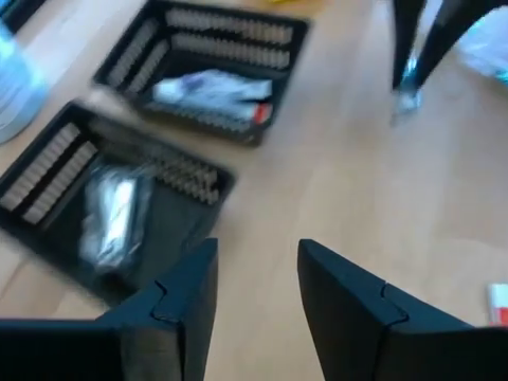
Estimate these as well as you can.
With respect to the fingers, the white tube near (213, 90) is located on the left.
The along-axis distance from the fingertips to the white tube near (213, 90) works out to 21.9 centimeters.
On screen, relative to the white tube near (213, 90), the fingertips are lower.
